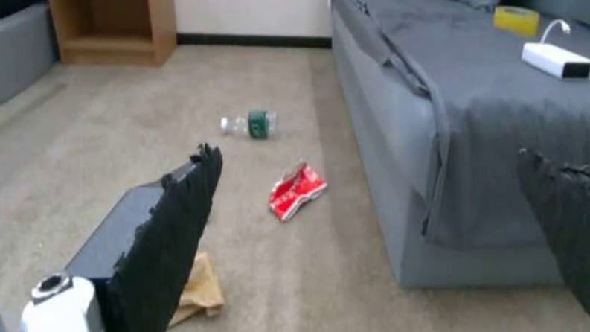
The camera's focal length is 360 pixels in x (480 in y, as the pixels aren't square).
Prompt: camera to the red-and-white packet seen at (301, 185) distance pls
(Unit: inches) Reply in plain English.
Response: The depth of the red-and-white packet seen at (301, 185) is 36.9 inches.

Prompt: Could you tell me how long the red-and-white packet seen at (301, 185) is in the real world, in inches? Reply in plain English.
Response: End to end, the red-and-white packet seen at (301, 185) spans about 6.2 inches.

